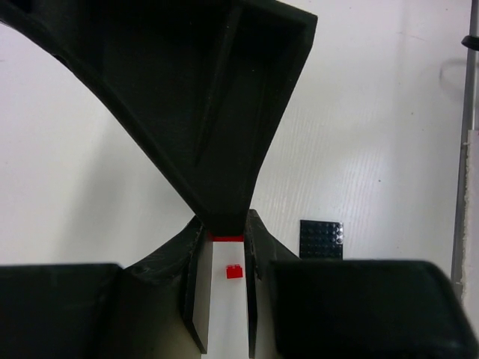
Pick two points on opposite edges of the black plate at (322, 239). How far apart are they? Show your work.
Real span ≈ 4.7 cm
Opposite edges: (299, 239), (342, 240)
Span in pixels = √((342 − 299)² + (240 − 239)²) = 43 px
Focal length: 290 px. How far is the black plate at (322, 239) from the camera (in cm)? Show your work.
Depth = focal length × real span / span in pixels = 290 × 4.7 / 43 = 31.7 cm
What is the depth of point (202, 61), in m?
0.087
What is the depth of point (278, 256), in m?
0.085
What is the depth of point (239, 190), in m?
0.106
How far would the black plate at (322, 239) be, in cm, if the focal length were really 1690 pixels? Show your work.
Depth = focal length × real span / span in pixels = 1690 × 4.7 / 43 = 184.7 cm
